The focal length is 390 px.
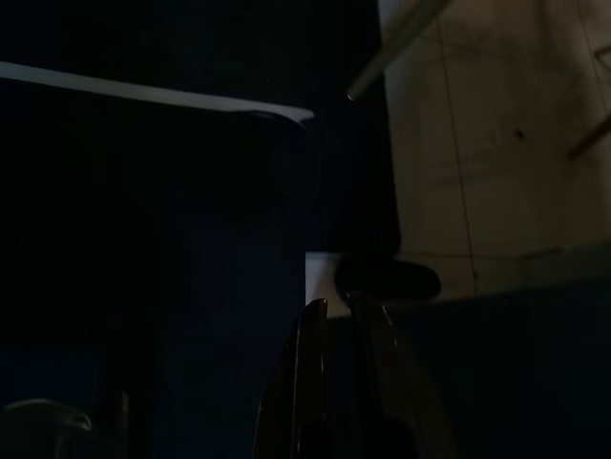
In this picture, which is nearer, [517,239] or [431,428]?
[431,428]

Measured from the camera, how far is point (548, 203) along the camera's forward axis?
97.2 centimetres

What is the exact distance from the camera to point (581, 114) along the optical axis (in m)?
1.085

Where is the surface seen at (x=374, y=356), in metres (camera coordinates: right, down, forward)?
(0.014, 0.027, 0.080)

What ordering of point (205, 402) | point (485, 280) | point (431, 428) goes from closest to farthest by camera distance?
point (431, 428) → point (205, 402) → point (485, 280)

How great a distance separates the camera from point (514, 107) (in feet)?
3.312

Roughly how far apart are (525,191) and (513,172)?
2.22 inches

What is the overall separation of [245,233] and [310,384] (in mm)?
640

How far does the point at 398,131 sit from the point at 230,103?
378 millimetres

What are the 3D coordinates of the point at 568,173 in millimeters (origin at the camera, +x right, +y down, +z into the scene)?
(692, -136, 1016)

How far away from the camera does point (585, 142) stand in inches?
38.99

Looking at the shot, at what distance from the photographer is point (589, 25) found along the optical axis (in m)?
1.193

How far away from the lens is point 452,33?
1.006 metres

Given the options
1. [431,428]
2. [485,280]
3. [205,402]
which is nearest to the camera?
[431,428]

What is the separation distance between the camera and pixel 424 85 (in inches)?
36.74

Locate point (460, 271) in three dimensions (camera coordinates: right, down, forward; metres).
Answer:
(0.339, 0.100, 0.848)

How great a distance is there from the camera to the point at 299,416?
6.7 cm

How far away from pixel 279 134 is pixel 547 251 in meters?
0.703

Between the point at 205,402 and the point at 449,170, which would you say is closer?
the point at 205,402

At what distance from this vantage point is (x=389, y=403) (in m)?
0.071

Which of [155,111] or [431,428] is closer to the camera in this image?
[431,428]

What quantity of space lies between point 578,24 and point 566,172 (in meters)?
0.519

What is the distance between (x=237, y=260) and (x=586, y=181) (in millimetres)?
955
